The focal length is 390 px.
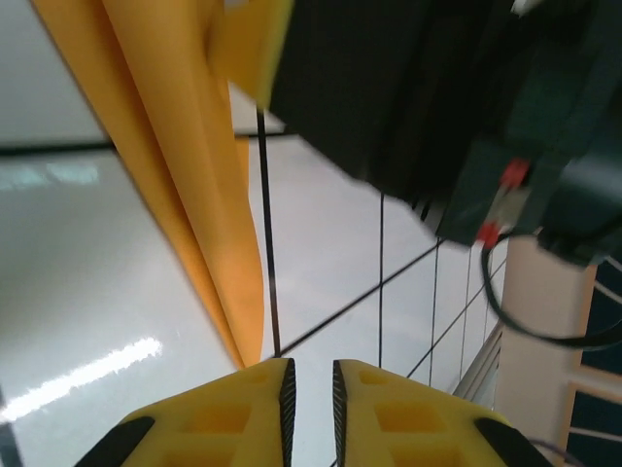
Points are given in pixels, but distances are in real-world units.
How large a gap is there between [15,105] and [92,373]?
0.248 feet

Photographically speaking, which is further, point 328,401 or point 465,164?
point 328,401

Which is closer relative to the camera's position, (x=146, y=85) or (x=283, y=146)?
(x=146, y=85)

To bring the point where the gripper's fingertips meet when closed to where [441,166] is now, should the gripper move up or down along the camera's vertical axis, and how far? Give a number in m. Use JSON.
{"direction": "up", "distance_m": 0.052}

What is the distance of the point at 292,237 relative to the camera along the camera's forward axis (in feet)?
0.578

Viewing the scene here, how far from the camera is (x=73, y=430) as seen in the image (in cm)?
11.1

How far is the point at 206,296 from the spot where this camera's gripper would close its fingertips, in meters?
0.061

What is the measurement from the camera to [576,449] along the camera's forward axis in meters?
0.607

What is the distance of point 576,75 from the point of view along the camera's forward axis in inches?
2.87

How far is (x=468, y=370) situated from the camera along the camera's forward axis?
19.20 inches

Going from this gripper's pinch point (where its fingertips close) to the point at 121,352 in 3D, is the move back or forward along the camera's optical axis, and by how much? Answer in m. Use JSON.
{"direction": "forward", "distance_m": 0.026}

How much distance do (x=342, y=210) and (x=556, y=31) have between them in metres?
0.133

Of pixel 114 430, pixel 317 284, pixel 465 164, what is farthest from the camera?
pixel 317 284

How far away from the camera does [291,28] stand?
0.099m

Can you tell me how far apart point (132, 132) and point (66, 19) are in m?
0.030

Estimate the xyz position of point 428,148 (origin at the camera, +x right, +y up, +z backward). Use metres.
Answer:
(0.033, 0.025, -0.108)

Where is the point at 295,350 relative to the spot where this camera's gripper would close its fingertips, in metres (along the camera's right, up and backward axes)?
(-0.008, -0.023, -0.097)

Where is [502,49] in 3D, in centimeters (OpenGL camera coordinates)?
(5.0, 4.8, -9.9)

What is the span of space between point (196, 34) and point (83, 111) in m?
0.041

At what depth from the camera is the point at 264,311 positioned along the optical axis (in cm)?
16.9

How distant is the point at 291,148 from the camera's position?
167mm

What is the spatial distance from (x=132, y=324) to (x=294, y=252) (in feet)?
0.260

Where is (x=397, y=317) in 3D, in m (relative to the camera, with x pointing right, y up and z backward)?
(0.066, -0.061, -0.284)

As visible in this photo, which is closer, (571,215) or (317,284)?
(571,215)

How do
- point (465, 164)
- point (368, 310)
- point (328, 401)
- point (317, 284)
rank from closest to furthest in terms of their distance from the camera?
point (465, 164) → point (317, 284) → point (328, 401) → point (368, 310)

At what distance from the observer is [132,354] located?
0.123 metres

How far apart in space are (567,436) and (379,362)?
0.550m
